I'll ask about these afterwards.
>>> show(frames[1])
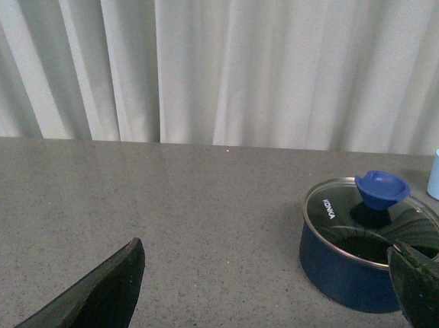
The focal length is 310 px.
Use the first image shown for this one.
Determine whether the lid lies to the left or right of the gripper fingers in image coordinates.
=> right
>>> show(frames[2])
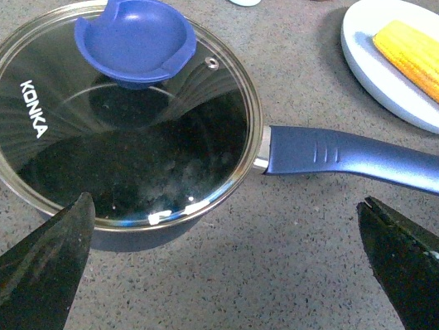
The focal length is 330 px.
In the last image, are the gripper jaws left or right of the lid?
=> right
